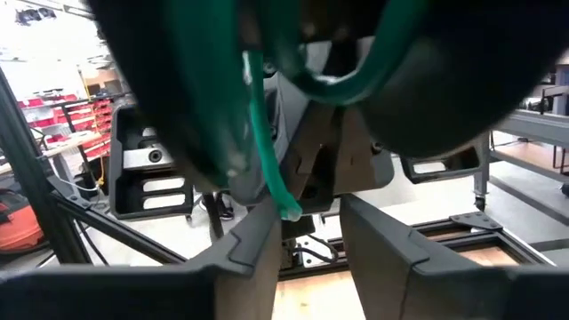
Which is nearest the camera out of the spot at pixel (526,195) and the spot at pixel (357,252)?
The spot at pixel (357,252), it seems.
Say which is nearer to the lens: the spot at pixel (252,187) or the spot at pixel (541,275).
The spot at pixel (541,275), I think.
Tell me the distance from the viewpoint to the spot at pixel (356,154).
About 10.8 centimeters from the camera.
